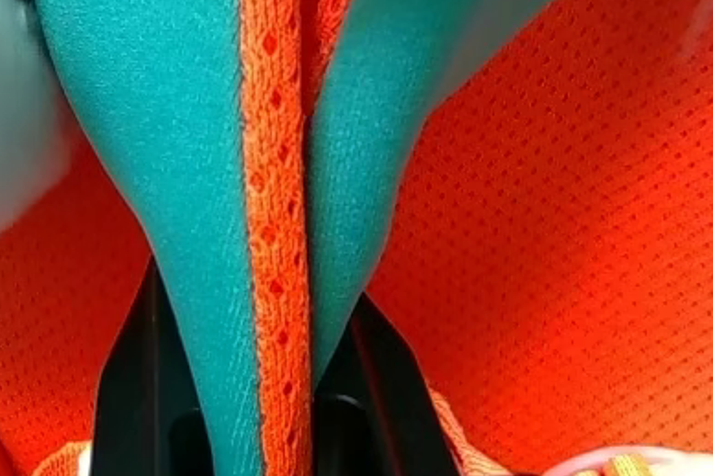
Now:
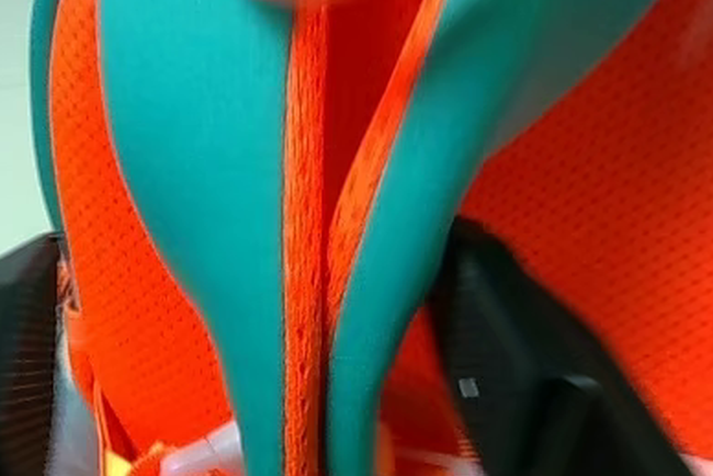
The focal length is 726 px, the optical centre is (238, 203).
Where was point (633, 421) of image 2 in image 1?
on the gripper
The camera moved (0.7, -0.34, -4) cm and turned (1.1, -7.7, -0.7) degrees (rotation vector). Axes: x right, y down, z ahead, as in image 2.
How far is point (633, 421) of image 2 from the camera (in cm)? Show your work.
Same point in image 1: it moves with the camera, so can't triangulate
Depth ~ 8.1 cm
